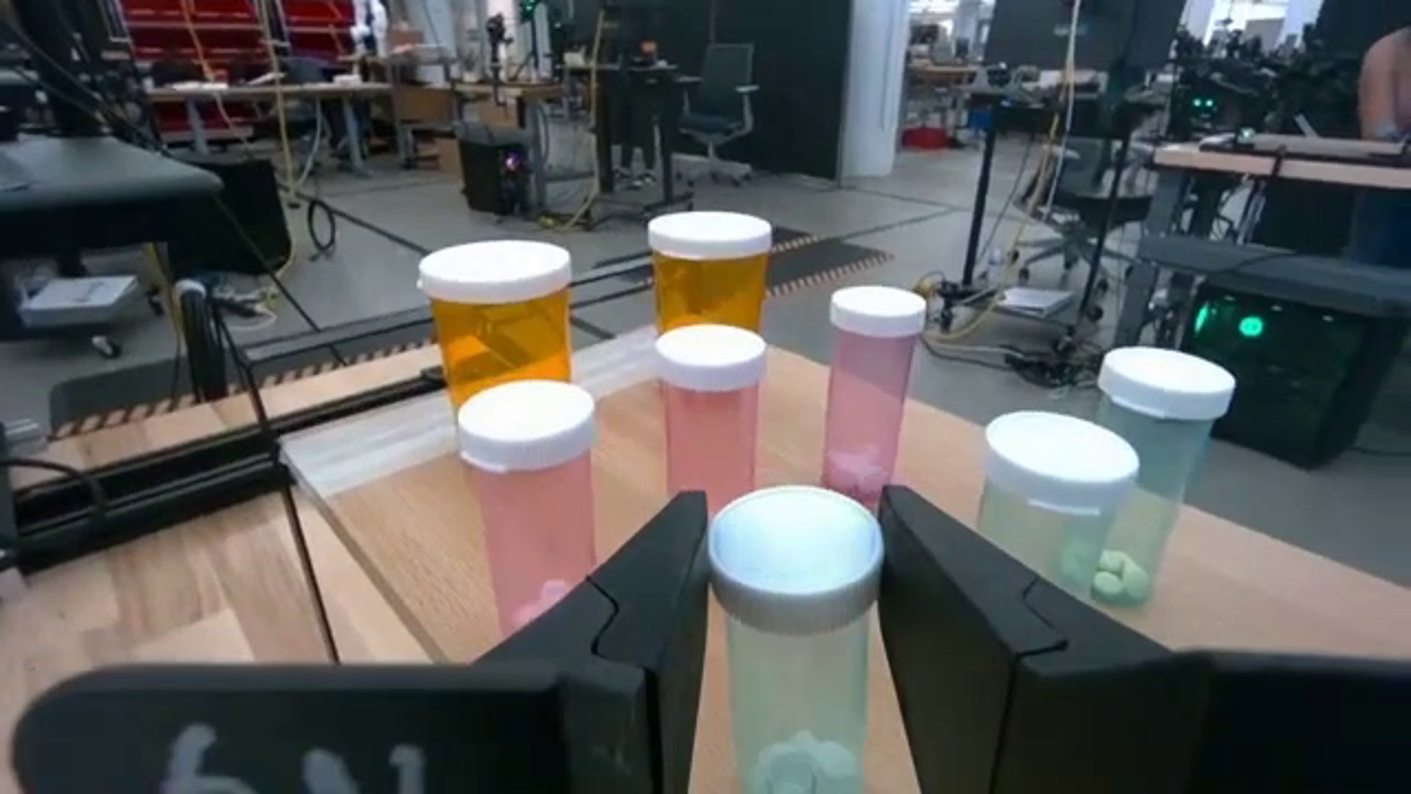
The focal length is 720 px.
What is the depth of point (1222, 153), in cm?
218.6
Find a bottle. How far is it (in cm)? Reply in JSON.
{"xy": [878, 312], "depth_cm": 20.0}
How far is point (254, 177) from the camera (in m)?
3.13
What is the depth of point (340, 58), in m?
5.18
